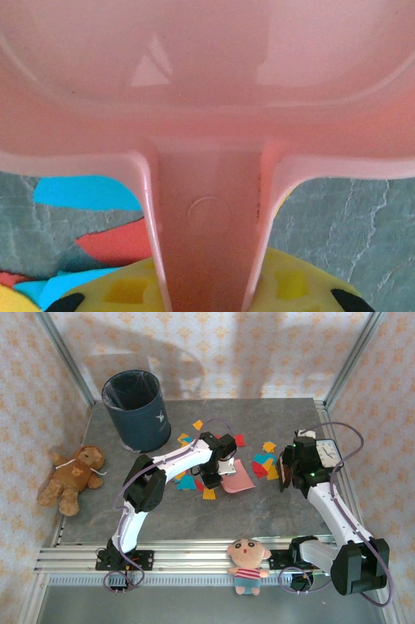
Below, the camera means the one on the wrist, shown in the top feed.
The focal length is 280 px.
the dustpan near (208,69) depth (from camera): 8.2 cm
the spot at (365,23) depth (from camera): 7.8 cm
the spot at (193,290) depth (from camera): 6.9 cm
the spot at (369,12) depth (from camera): 7.7 cm
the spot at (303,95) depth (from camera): 8.3 cm
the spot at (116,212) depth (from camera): 13.9 cm
